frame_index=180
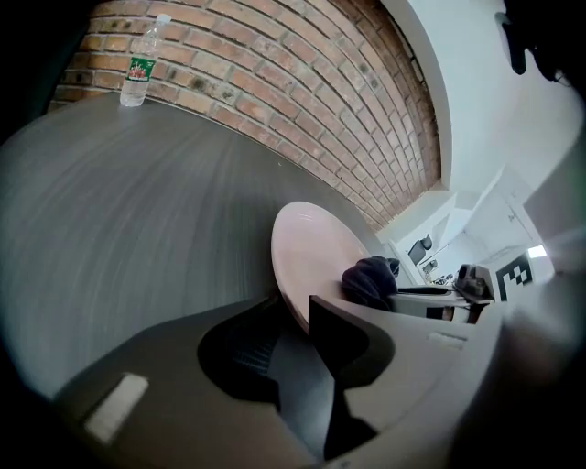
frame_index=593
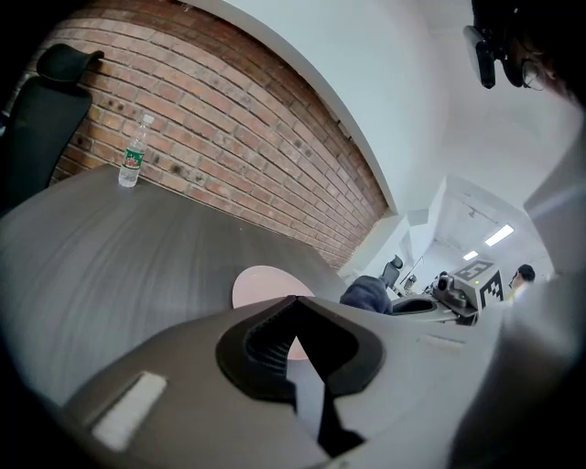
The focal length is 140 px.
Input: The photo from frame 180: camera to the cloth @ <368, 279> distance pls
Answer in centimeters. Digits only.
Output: 16.2
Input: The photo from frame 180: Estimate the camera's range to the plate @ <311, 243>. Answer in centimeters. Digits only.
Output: 19.8
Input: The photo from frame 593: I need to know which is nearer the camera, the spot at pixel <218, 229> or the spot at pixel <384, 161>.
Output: spot at pixel <218, 229>
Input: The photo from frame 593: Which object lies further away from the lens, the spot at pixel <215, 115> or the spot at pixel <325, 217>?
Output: spot at pixel <325, 217>
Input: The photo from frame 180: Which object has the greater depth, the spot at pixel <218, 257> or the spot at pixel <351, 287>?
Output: spot at pixel <351, 287>
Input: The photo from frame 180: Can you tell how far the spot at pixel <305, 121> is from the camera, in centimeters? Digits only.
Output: 40.4
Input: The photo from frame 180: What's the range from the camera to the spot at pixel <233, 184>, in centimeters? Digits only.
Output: 20.3
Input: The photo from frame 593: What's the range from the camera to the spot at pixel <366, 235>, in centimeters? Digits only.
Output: 133.7
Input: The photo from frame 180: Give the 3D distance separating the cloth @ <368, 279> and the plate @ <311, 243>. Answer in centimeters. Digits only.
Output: 9.2
